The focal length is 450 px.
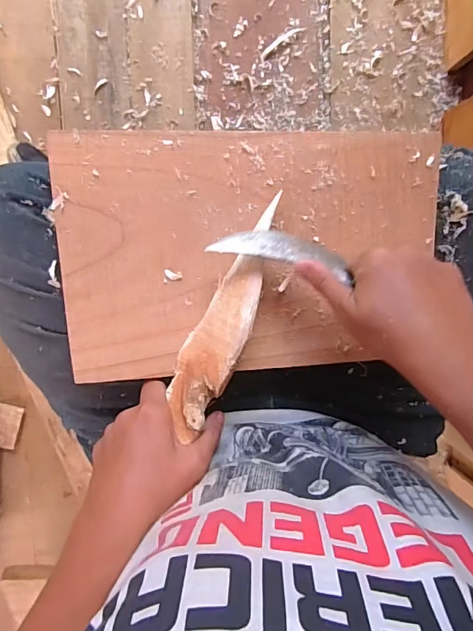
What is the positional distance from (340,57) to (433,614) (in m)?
0.624

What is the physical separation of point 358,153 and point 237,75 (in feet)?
0.991

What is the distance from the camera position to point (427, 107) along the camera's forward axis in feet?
2.023

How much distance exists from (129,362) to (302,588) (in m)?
0.232

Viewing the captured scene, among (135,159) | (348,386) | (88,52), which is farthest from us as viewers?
(88,52)

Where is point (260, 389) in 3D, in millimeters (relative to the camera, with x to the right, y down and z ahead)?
(25, 76, 470)

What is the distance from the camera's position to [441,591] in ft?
0.774

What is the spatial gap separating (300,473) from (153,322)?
17.2 cm

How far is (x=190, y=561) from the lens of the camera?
244 mm

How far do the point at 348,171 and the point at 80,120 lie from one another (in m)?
0.395

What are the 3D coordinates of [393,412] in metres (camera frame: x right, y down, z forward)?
(0.164, 0.101, 0.475)

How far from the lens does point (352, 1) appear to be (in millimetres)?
597

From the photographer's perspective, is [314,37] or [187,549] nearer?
[187,549]

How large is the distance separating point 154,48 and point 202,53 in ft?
0.209

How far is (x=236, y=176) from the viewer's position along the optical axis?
14.85 inches

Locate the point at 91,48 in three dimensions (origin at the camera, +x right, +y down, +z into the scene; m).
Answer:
(-0.190, -0.350, 0.596)

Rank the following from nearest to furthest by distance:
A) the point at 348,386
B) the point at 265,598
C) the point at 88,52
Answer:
the point at 265,598 < the point at 348,386 < the point at 88,52

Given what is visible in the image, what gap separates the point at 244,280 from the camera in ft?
1.217

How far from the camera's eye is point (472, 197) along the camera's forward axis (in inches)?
16.24

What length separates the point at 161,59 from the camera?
1.967 feet

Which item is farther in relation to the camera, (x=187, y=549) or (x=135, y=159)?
(x=135, y=159)

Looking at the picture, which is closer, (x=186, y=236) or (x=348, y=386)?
(x=186, y=236)

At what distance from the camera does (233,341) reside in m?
0.369
